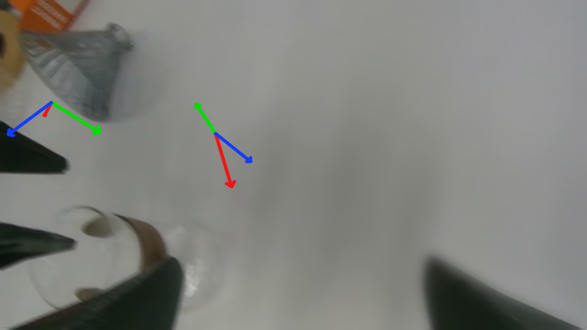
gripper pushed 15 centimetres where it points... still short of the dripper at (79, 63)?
Yes.
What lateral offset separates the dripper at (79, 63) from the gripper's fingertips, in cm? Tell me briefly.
My estimate is 24.6 centimetres to the left.
